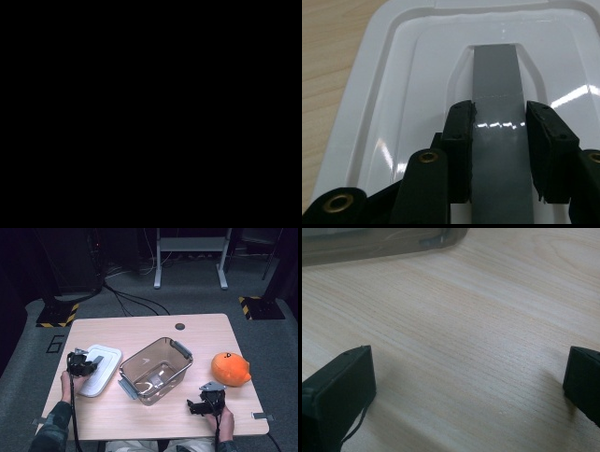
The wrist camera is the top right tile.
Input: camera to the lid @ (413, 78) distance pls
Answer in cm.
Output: 13.1 cm
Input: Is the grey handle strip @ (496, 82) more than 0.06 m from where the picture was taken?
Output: yes
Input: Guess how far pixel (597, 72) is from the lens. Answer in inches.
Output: 5.7 in
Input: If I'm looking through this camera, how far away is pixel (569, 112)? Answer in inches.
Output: 5.1 in
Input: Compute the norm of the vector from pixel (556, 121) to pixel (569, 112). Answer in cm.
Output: 6.2 cm
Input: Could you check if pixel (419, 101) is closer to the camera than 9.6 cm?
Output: no
